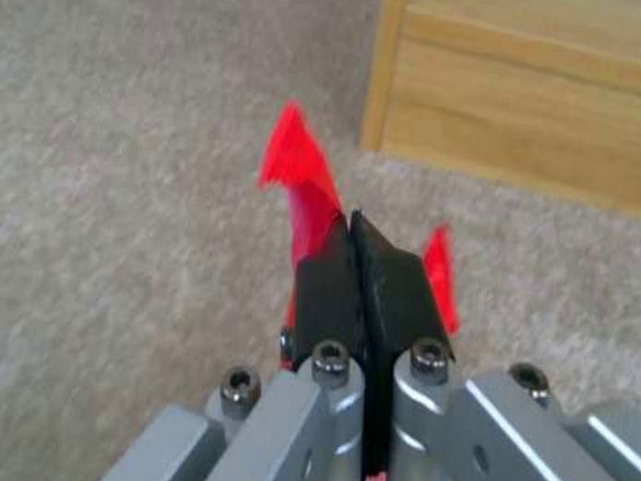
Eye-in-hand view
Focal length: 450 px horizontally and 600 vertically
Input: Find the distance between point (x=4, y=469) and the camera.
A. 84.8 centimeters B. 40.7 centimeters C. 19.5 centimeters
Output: C. 19.5 centimeters
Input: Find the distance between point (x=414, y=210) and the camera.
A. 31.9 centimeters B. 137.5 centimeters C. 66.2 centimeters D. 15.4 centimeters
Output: A. 31.9 centimeters
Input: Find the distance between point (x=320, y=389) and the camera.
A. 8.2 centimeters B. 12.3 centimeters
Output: A. 8.2 centimeters
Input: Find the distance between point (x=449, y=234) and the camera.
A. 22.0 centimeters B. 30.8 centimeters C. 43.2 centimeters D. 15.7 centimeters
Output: B. 30.8 centimeters
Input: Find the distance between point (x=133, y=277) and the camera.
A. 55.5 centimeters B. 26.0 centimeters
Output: B. 26.0 centimeters
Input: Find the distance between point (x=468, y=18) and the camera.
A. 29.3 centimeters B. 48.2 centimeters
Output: A. 29.3 centimeters
